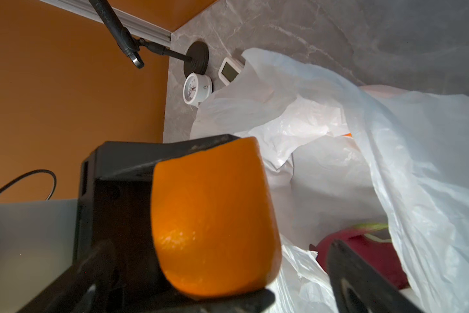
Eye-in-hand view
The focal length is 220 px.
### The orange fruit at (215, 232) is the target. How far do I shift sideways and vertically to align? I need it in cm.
Left: 0.1 cm, up: 1.7 cm

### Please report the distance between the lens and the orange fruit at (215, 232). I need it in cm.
8.2 cm

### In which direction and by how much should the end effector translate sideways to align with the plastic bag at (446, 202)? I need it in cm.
Right: 14.1 cm

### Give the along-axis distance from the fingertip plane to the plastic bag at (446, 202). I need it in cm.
3.7 cm

